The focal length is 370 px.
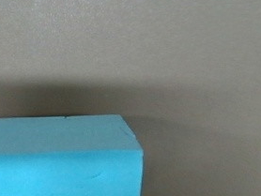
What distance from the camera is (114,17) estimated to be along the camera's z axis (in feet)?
0.609

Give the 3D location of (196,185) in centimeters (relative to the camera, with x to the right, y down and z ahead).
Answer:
(3.6, 4.9, 20.9)

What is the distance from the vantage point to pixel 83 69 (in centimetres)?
18.7

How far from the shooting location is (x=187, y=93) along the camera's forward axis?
19.9 cm

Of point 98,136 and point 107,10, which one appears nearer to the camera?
point 98,136

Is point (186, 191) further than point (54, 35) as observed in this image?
Yes

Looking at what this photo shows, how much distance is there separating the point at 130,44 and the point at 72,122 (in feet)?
0.183

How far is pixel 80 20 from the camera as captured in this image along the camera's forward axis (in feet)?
0.599

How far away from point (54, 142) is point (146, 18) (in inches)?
3.61

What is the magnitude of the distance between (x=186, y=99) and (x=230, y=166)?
0.152ft

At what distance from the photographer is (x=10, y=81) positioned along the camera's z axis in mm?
181

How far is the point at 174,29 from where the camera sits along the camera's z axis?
19.2cm

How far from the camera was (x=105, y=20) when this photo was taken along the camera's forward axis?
0.185 meters

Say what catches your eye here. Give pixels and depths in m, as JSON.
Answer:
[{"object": "block", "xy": [50, 191], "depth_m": 0.118}]

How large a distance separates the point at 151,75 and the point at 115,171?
84 mm

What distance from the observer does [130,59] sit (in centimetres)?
19.1

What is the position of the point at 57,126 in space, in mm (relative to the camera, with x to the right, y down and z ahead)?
(-30, 12, 149)

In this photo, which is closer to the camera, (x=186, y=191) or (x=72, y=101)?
(x=72, y=101)
